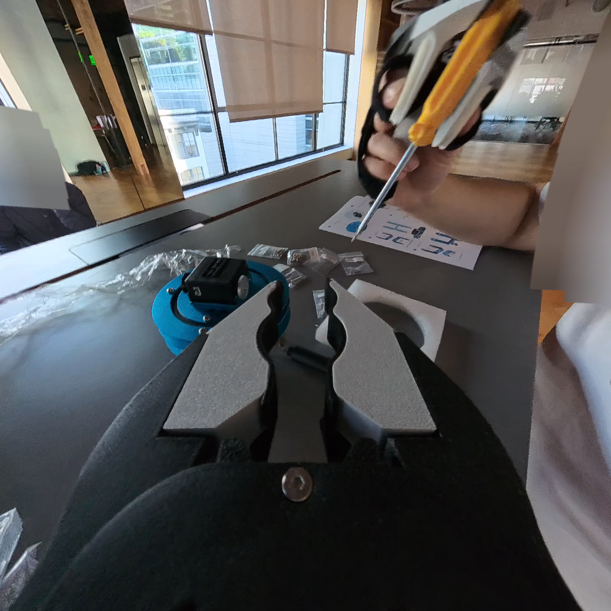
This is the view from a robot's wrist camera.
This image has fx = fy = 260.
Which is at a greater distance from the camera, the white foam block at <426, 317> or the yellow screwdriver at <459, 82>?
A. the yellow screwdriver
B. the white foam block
B.
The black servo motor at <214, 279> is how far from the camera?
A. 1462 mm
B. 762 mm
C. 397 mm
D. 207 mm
D.
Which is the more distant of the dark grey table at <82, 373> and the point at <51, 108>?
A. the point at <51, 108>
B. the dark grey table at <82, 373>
A.
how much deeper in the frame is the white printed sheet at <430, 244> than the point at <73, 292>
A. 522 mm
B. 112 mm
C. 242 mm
B.
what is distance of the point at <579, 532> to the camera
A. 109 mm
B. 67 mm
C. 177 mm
C.
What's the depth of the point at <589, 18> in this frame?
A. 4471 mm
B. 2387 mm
A.
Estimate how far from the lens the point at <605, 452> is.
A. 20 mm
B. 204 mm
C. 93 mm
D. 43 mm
B.
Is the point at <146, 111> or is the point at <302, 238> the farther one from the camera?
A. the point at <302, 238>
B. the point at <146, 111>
B.
